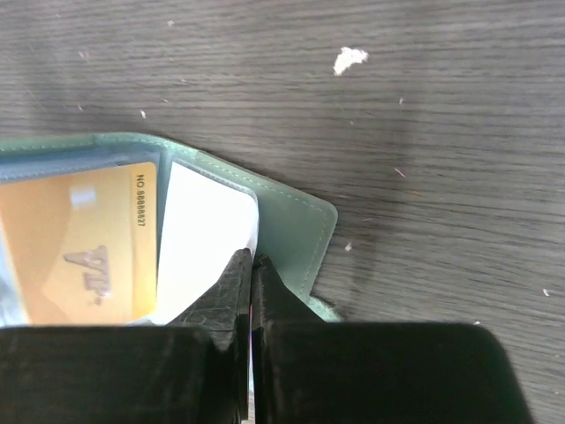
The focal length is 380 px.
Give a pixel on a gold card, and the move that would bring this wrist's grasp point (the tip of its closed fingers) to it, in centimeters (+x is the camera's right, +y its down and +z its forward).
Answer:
(76, 251), offset (-6.5, -0.5, -1.1)

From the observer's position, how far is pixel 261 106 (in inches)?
5.09

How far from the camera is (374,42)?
10.9cm

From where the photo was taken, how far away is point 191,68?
0.13m

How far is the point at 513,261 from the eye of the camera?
11.9 cm

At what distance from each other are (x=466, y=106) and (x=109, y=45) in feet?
0.41

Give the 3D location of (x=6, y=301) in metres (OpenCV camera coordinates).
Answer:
(-0.098, 0.032, 0.129)

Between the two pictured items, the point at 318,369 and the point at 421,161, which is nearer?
the point at 318,369

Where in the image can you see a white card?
[199, 238]

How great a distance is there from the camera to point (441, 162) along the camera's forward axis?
0.12m

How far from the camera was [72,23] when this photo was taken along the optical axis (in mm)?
144

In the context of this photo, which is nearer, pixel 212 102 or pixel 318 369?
pixel 318 369

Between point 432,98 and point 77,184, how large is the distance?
11.8cm

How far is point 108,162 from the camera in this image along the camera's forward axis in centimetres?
13.5

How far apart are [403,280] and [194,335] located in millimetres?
113

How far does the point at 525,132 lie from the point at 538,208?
22mm

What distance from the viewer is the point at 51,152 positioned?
12.8 centimetres

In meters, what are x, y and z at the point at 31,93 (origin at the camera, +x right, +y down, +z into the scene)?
(-0.115, -0.054, 0.167)

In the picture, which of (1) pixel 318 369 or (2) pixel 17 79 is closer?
(1) pixel 318 369
